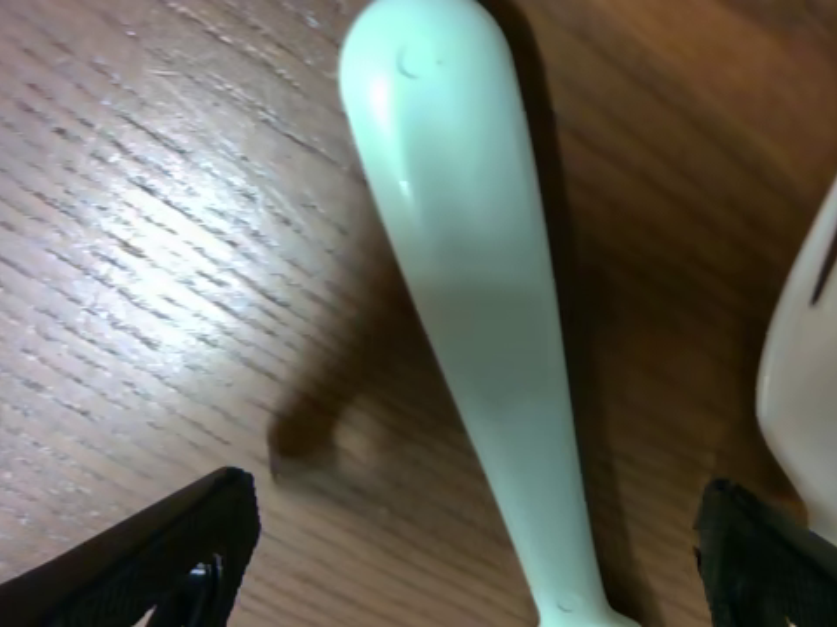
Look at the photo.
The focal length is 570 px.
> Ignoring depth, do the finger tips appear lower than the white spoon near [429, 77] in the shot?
yes
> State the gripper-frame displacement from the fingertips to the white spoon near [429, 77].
5 mm left, 68 mm up, 2 mm forward
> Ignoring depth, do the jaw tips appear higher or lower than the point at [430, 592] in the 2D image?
higher
